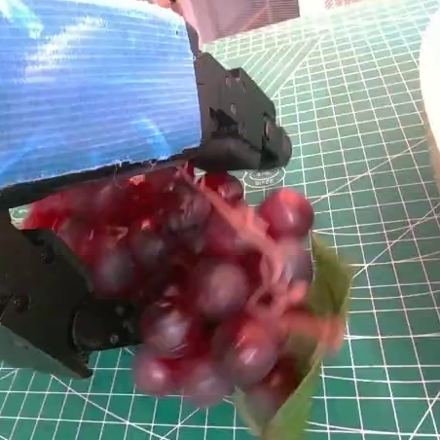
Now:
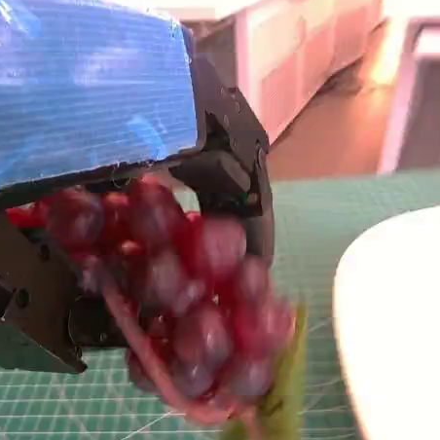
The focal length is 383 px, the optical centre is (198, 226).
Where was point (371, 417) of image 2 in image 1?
out of view
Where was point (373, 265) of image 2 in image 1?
out of view
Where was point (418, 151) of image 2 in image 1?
out of view
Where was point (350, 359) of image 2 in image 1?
out of view
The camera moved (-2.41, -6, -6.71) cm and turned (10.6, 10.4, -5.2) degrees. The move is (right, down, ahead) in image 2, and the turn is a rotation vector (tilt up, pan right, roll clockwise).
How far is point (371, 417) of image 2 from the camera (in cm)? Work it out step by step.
Same point in image 1: out of view, so can't triangulate
Depth ≈ 15.6 cm
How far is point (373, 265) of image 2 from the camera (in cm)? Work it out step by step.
Same point in image 1: out of view, so can't triangulate
Depth ≈ 24.1 cm
